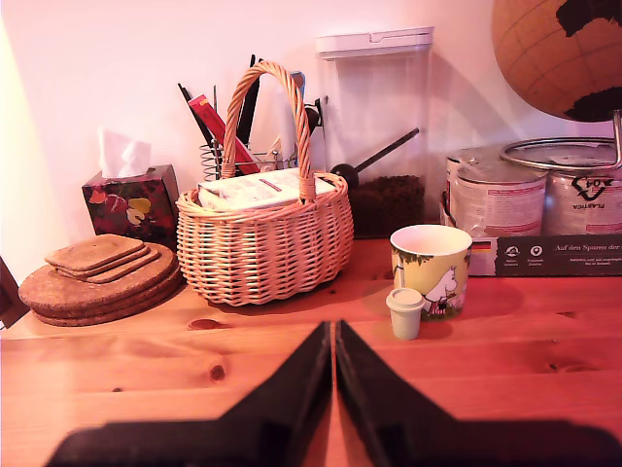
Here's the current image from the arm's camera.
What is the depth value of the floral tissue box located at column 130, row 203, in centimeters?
approximately 64.5 centimeters

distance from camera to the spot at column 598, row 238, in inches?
approximately 19.2 inches

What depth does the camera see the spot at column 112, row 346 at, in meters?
approximately 0.456 meters

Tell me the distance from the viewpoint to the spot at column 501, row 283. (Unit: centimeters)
approximately 50.1 centimeters

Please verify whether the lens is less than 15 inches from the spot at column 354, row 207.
nope

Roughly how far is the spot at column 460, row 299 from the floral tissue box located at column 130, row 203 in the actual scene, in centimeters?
approximately 47.6 centimeters

